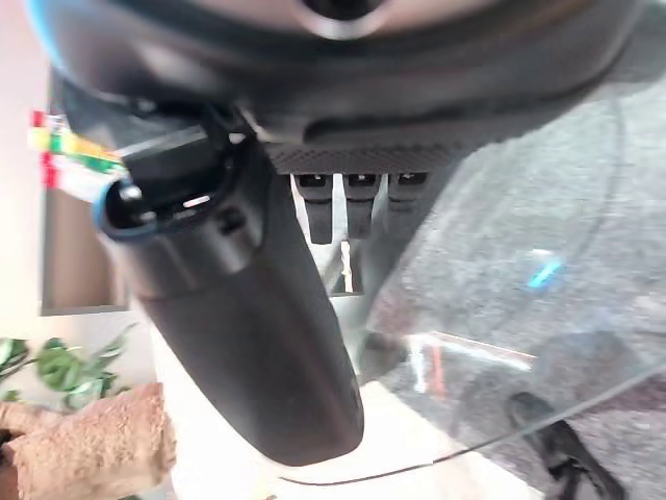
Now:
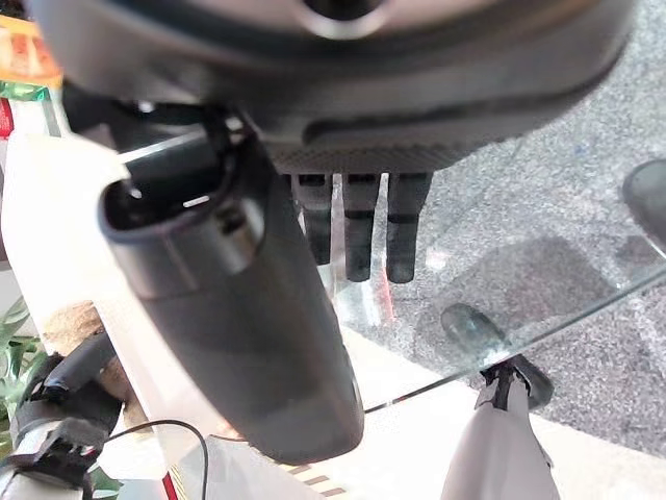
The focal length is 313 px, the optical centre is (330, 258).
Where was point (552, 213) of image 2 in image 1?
[625, 311]
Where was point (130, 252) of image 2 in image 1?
on the gripper
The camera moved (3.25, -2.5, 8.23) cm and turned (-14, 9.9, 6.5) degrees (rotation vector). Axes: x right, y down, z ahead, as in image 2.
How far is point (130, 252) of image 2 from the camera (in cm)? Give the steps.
Match in image 1: it moves with the camera, so can't triangulate
Depth by eye ≈ 5.9 cm
